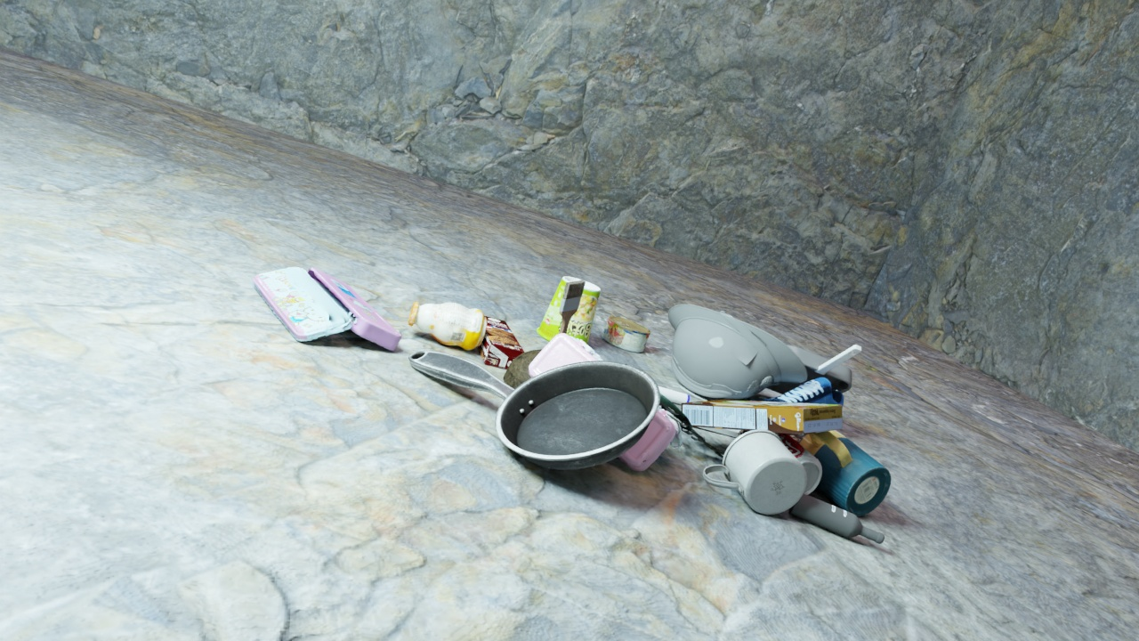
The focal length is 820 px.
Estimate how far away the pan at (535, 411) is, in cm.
96.8
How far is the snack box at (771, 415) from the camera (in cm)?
109.5
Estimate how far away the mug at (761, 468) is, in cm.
99.6
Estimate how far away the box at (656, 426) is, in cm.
103.7
